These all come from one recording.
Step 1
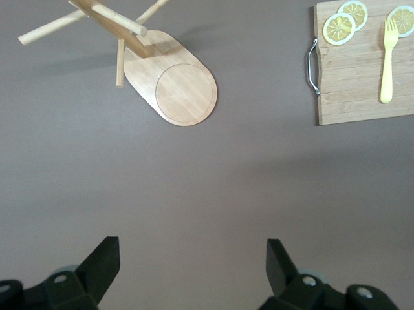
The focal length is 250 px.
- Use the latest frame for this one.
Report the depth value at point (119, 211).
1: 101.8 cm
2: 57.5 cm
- 2
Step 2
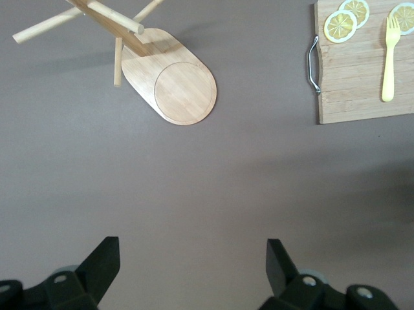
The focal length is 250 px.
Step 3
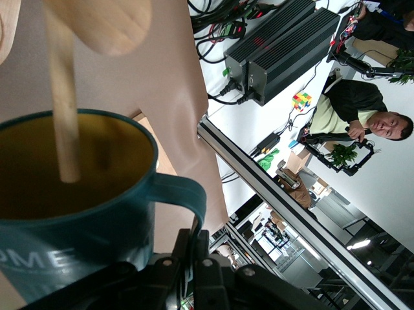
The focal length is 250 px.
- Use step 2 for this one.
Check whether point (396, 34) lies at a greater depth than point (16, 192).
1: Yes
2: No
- 2
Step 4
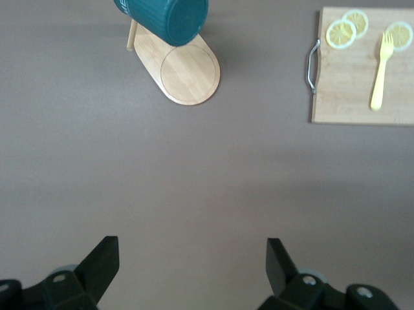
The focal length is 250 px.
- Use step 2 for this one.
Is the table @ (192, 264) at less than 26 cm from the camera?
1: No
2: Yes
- 1
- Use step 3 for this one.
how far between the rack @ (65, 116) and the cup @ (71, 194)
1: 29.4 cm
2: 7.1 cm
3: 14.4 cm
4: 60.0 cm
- 2
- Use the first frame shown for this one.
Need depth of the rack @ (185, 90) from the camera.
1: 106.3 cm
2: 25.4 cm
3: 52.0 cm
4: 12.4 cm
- 3
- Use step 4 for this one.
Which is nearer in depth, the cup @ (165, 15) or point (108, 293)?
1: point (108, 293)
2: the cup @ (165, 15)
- 2
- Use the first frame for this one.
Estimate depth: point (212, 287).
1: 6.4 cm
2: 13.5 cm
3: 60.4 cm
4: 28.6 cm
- 3
